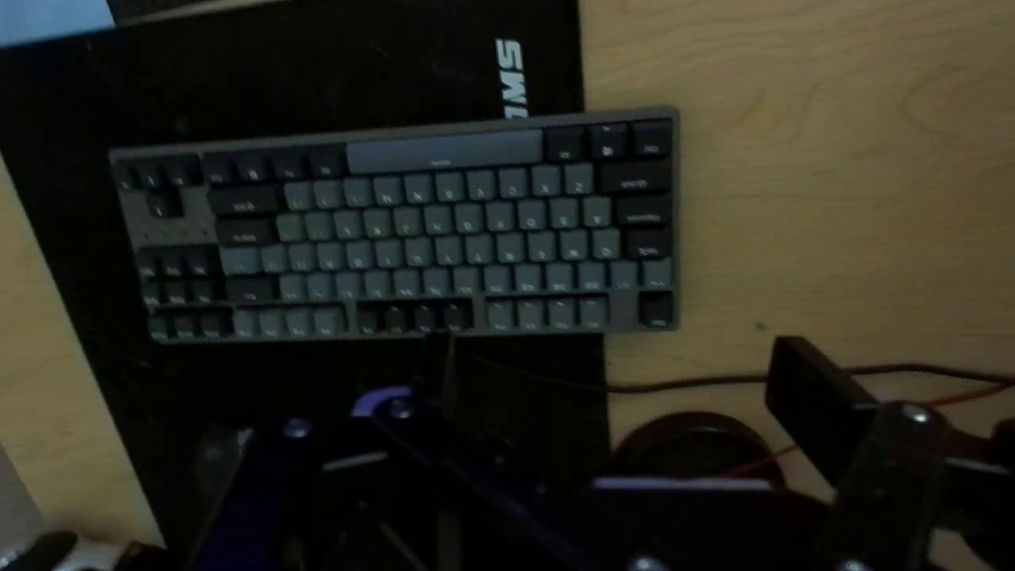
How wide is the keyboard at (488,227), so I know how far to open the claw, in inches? 5.0 inches.
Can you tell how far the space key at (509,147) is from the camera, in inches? 13.2 inches.
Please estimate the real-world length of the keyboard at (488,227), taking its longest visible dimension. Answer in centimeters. 35.2 centimeters.
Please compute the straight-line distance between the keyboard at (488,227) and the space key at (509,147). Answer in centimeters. 4.9 centimeters.
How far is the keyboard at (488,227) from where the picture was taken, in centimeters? 35.3 centimeters.
